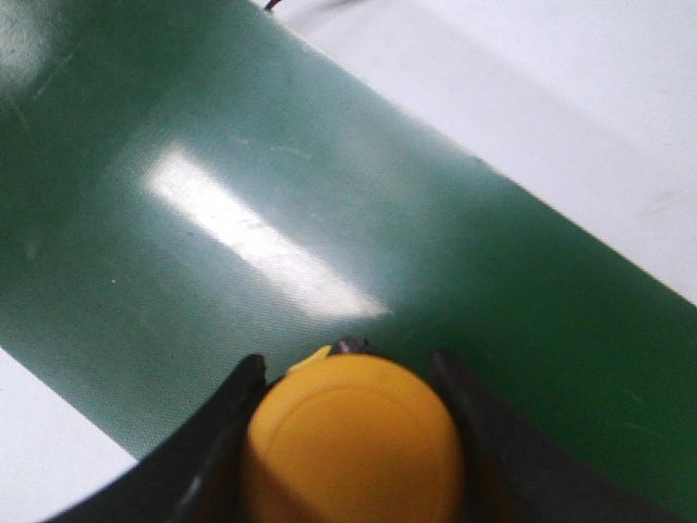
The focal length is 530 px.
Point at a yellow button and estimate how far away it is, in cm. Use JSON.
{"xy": [354, 441], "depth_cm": 8.8}
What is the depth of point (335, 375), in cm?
9.3
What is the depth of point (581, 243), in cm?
17.3
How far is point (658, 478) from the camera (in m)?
0.164
